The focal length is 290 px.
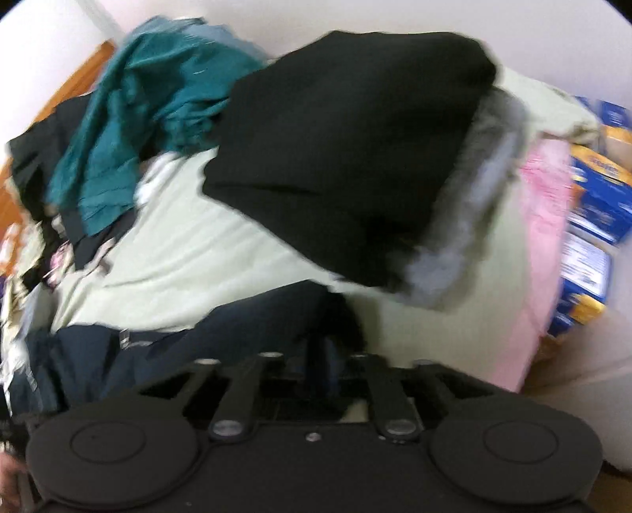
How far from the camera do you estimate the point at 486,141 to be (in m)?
0.191

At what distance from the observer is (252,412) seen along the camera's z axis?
0.198 feet

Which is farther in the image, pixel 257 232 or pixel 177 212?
pixel 177 212

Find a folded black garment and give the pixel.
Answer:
(347, 158)

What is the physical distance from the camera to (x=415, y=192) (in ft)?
0.573

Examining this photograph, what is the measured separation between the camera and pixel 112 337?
0.326 m

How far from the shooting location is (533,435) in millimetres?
45

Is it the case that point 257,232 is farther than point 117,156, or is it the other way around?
point 117,156

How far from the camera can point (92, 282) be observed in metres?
0.420

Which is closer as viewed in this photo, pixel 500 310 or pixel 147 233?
pixel 500 310

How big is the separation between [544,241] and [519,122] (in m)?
0.114

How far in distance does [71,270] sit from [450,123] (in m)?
0.718

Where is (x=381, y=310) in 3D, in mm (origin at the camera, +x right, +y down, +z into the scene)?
(51, 30, 229)

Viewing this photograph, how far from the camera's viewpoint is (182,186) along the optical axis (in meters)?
0.427

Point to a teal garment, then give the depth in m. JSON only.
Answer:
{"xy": [138, 130], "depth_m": 0.470}

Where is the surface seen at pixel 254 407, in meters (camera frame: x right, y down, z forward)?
(-0.015, 0.031, 0.063)

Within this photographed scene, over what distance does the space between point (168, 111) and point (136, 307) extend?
36.9 cm

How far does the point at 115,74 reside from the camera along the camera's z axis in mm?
367

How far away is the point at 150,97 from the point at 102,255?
12.63 inches
